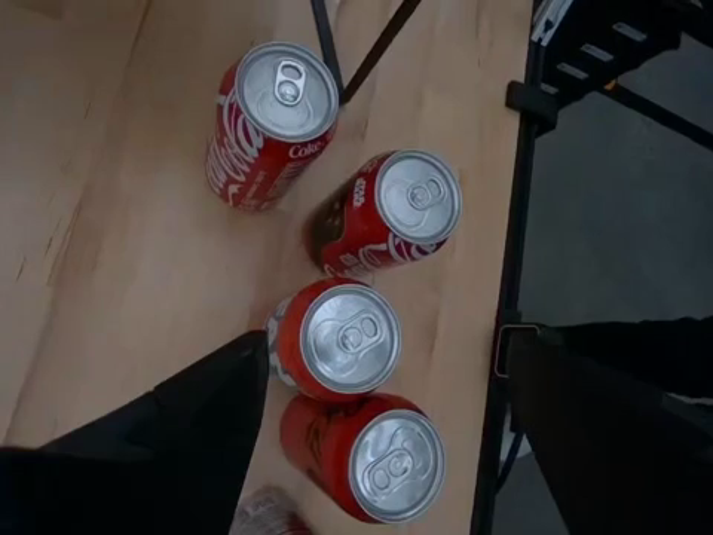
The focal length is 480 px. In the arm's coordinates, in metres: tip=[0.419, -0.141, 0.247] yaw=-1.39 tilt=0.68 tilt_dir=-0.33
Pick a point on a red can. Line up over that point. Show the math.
Red can: pixel (382, 223)
Spot straight below the gripper: (231, 375)
Offset right in the picture ≈ 0.056 m
Offset up in the picture ≈ 0.077 m
Picture right, in the arm's axes = (cos(yaw), sin(yaw)) = (cos(-1.39), sin(-1.39)) = (0.180, -0.984)
Picture up, in the arm's axes = (-sin(yaw), cos(yaw)) = (0.984, 0.180)
Move = offset right × picture right + offset up × picture up = 0.056 × (0.180, -0.984) + 0.077 × (0.984, 0.180) = (0.086, -0.041) m
Target = tip + move = (0.419, -0.141) + (0.086, -0.041) = (0.505, -0.182) m
Length of the move = √(0.086² + (-0.041)²) = 0.095 m
Lined up before moving (within 0.02 m)? 0.095 ≥ 0.02, so no
